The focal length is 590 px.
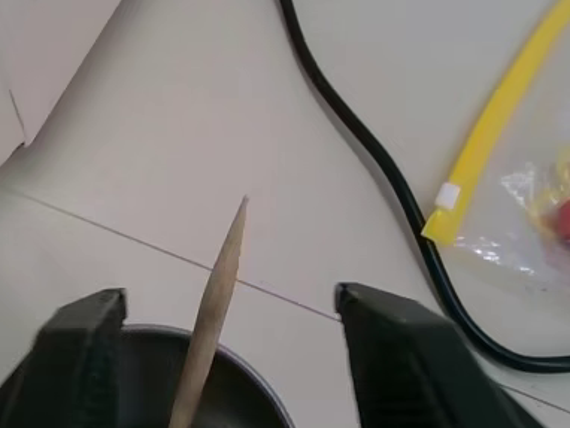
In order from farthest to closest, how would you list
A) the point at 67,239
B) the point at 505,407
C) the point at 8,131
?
the point at 67,239, the point at 8,131, the point at 505,407

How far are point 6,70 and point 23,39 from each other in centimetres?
1.1

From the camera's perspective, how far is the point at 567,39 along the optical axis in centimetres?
31.0

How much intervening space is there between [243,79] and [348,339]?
0.202 m

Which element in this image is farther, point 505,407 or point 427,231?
point 427,231

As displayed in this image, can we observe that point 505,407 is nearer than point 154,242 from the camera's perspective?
Yes

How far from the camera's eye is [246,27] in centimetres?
29.1

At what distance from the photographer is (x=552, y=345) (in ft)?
0.764

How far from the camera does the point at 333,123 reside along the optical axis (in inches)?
10.89

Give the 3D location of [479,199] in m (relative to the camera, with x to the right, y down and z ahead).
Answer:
(0.082, -0.006, 0.266)

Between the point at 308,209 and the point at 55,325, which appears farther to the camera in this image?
the point at 308,209

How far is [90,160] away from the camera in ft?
0.805

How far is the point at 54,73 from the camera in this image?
198 millimetres

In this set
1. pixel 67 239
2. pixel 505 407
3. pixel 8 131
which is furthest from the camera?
pixel 67 239

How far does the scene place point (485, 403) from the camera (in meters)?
0.066

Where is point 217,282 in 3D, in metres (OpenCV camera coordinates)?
(-0.016, 0.016, 0.139)

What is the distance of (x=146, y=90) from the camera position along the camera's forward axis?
10.47 inches

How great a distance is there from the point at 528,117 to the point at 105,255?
0.654 feet

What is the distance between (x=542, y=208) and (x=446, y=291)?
0.227 ft

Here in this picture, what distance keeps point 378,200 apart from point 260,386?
112 mm

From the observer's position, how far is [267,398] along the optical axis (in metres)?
0.173

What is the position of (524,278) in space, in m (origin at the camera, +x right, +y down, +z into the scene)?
(0.095, 0.026, 0.248)

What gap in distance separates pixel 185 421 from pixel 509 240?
0.577 ft
